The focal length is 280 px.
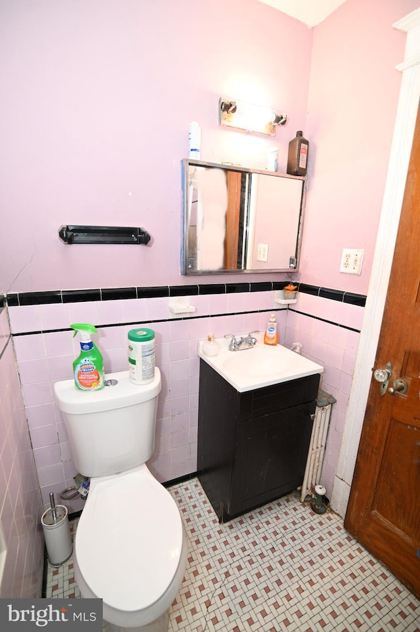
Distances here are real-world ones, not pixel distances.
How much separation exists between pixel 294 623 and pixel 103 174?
190cm

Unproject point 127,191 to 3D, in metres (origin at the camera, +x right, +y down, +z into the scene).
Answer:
(-0.35, -0.52, 1.18)

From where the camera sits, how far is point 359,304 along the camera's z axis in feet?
4.23

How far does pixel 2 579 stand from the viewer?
67cm

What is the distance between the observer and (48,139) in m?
1.03

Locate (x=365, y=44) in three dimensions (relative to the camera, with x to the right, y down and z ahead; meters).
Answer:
(0.64, -1.12, 1.17)

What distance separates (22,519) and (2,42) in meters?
1.58

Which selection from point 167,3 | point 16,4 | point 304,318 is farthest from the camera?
point 304,318

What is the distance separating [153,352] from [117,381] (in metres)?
0.20

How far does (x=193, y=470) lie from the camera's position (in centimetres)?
171

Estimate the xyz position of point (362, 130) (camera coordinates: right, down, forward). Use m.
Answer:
(0.65, -0.80, 1.21)

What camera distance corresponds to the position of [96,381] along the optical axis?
1.13 meters

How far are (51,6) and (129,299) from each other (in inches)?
41.1

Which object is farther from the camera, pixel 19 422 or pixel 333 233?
pixel 333 233

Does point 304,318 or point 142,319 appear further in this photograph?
point 304,318

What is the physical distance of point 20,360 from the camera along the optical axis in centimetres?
114

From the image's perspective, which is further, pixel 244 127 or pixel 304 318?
pixel 304 318

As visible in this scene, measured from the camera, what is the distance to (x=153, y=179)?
3.99ft

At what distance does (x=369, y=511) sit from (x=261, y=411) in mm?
697

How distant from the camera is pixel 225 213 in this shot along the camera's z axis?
1387 mm

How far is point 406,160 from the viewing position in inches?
41.5

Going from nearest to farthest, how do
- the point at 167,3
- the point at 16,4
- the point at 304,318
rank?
the point at 16,4, the point at 167,3, the point at 304,318

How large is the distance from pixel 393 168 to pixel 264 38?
0.87m
